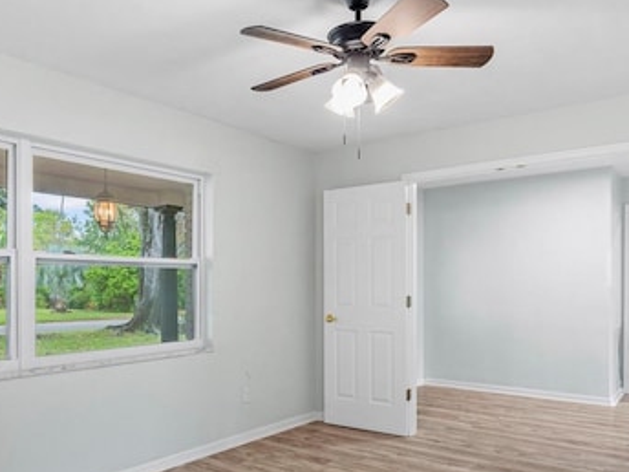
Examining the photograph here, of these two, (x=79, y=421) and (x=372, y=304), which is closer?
(x=79, y=421)

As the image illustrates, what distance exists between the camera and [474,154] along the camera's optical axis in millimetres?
4438

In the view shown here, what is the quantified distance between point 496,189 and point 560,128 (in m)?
2.33

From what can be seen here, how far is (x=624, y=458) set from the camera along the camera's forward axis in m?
4.05

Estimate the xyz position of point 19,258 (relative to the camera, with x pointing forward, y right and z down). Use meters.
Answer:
(2.97, -1.67, 0.13)

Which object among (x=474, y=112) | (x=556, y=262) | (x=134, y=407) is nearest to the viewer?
(x=134, y=407)

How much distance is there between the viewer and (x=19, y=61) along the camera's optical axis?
2.97 meters

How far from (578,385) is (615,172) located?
220 cm

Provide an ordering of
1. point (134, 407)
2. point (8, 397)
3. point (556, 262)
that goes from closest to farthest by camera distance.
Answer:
point (8, 397) → point (134, 407) → point (556, 262)

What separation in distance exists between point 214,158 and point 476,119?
6.53ft

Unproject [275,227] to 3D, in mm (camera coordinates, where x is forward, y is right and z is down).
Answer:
(4728, -354, -61)

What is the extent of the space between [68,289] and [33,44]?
1402mm

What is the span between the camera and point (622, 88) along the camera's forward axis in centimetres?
375

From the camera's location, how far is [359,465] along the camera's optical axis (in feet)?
12.4

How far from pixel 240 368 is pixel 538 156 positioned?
2708mm

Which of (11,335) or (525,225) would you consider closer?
(11,335)

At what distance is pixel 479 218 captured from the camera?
649 cm

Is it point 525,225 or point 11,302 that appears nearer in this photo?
point 11,302

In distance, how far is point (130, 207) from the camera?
3742 mm

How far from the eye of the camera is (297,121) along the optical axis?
4.26m

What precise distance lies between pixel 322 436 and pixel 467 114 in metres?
2.74

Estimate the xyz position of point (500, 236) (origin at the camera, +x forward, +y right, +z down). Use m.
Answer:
(6.34, 2.02, 0.03)

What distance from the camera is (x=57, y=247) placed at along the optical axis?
3.23 metres
